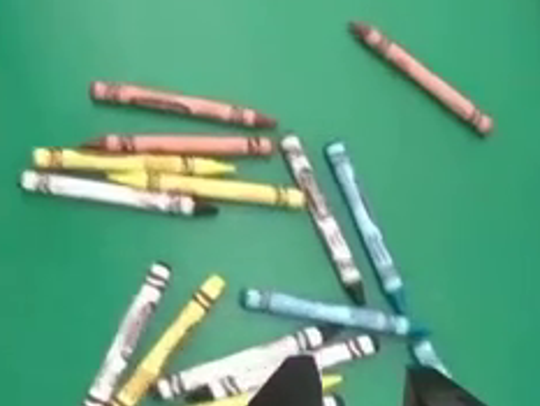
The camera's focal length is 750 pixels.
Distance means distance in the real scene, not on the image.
Going straight from pixel (x=117, y=307) to pixel (x=40, y=107) covers 10.4 centimetres.
The estimated distance from pixel (x=274, y=256) to pixel (x=511, y=249) is 12.0 centimetres.
Going straight from pixel (x=471, y=332) to pixel (x=130, y=126) covers 19.2 centimetres.
The distance between the lens and pixel (x=274, y=256) is 35.8 centimetres.
The picture puts pixel (x=471, y=332) at a depth of 35.7 centimetres.
From the lens, pixel (x=40, y=107) is about 36.6 centimetres away.
Pixel (x=61, y=89) sits 37.1 centimetres from the camera.
